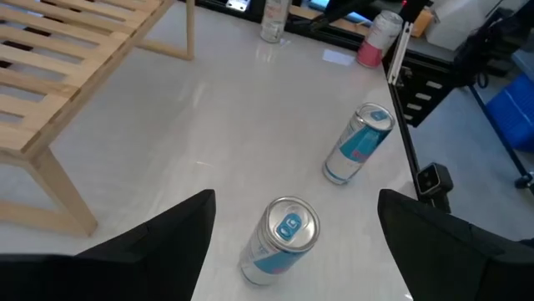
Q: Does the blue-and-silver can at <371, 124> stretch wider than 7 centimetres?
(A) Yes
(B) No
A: B
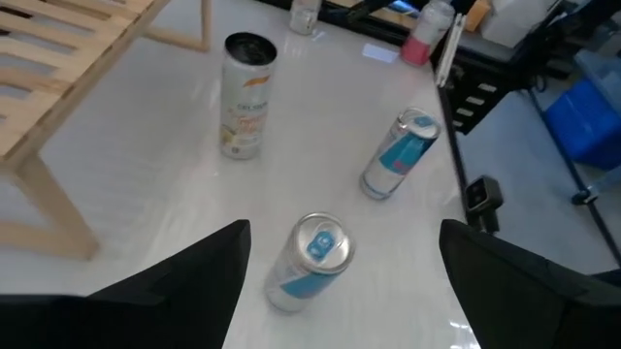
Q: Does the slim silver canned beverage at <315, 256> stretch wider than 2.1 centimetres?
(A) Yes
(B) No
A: A
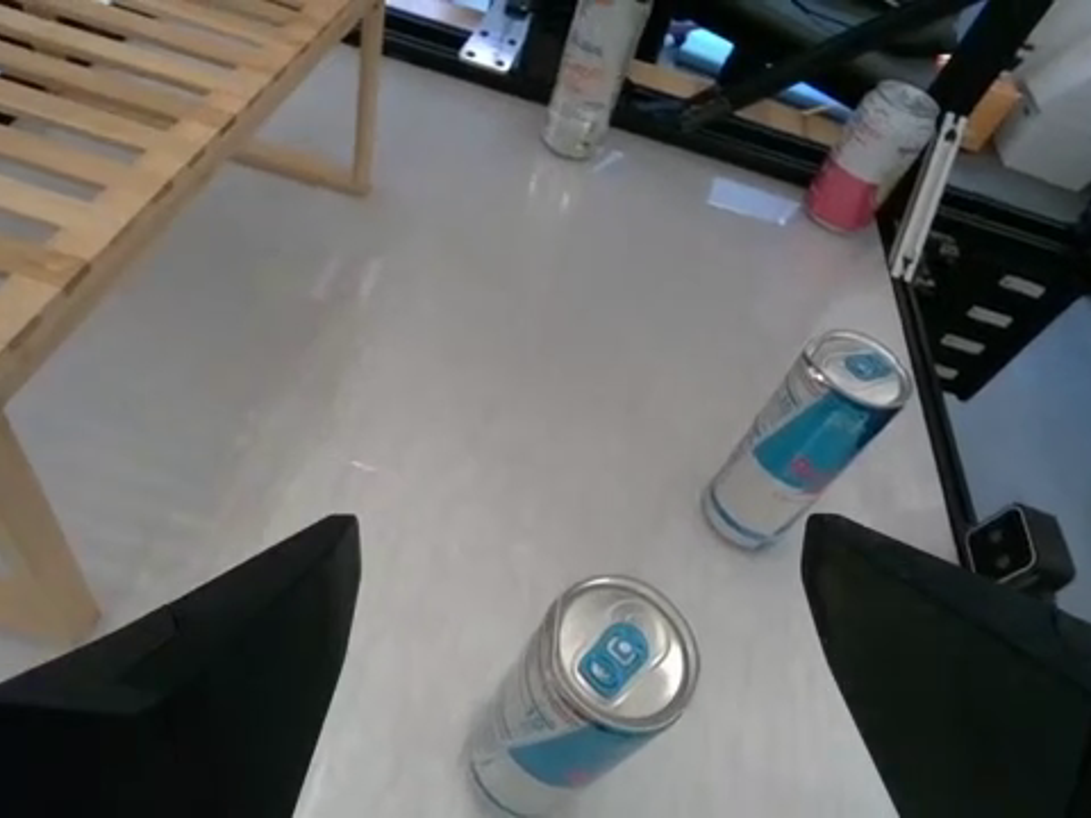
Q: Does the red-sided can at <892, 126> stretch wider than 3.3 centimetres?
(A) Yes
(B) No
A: A
